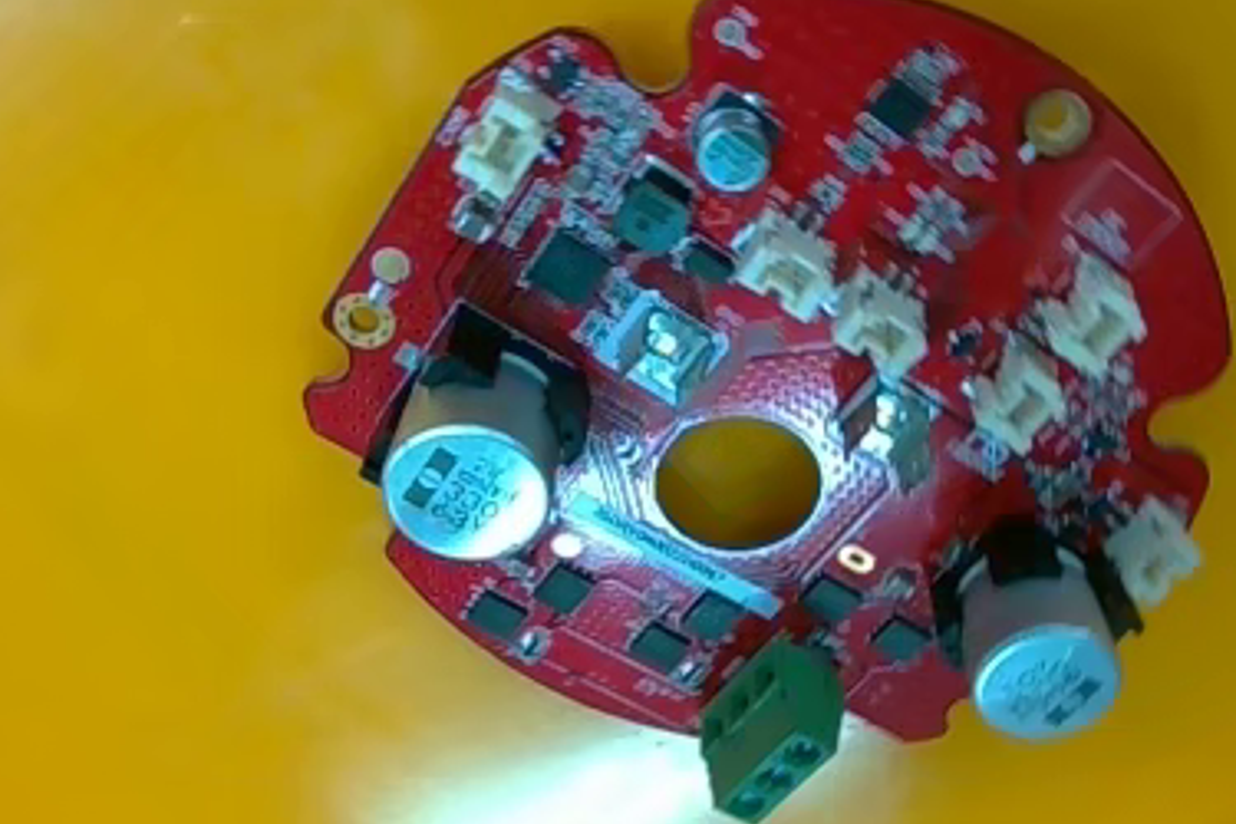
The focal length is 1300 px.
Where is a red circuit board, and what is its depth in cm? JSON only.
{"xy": [967, 209], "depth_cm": 12.4}
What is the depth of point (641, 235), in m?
0.119
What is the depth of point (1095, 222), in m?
0.125
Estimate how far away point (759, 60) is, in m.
0.116
